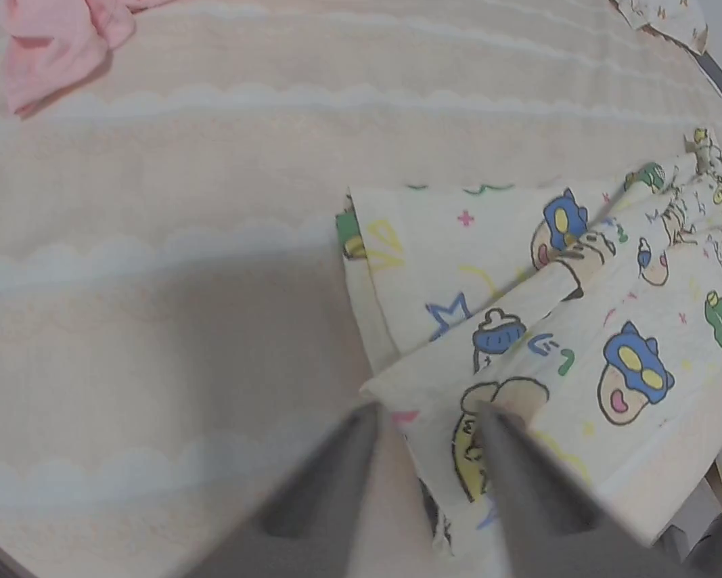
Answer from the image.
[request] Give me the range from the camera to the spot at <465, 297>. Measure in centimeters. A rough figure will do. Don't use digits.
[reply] Fourteen centimetres.
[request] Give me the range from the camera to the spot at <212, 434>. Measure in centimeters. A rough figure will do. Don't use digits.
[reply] Twelve centimetres.
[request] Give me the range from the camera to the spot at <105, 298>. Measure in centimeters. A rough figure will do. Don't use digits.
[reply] Twelve centimetres.
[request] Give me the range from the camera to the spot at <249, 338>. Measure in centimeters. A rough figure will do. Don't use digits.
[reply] Thirteen centimetres.
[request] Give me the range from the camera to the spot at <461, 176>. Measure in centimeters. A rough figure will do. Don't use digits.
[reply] Eighteen centimetres.
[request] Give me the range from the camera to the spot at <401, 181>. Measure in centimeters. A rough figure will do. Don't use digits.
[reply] Seventeen centimetres.
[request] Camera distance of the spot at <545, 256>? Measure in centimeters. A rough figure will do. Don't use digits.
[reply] Fifteen centimetres.
